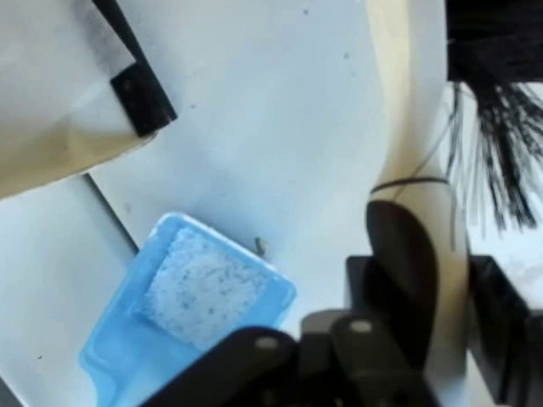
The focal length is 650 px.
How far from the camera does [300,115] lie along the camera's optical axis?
0.282 metres

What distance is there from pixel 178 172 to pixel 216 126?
1.04 inches

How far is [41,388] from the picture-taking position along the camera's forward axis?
0.304m

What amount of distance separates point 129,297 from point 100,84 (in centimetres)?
8.9

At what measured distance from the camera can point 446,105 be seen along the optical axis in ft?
0.486

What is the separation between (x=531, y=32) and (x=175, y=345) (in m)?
0.204

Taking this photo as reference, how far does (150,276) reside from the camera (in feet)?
0.935

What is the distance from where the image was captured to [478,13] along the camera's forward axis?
16.5 cm

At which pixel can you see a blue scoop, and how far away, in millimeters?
[202, 288], 289 millimeters

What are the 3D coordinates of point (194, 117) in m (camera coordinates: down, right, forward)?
(-0.037, -0.033, 0.281)

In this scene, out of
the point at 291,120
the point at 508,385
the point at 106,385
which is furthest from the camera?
the point at 291,120

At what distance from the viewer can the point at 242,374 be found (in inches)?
4.31

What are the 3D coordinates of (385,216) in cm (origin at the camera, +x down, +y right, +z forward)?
(0.3, 2.7, 14.9)

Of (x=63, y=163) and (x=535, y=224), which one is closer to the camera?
(x=63, y=163)

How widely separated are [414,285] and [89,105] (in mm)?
176

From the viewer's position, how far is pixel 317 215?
29.1 centimetres

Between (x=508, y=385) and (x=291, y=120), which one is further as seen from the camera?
(x=291, y=120)

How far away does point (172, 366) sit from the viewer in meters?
0.290

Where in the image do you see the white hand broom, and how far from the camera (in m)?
[401,43], 0.144 m
